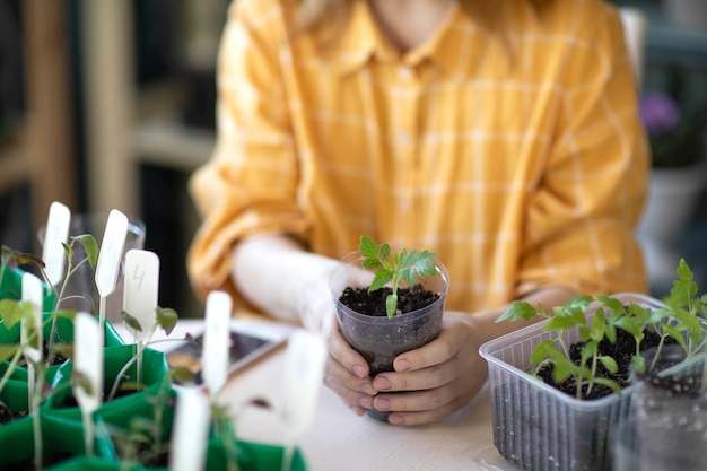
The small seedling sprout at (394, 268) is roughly 5 centimeters across.
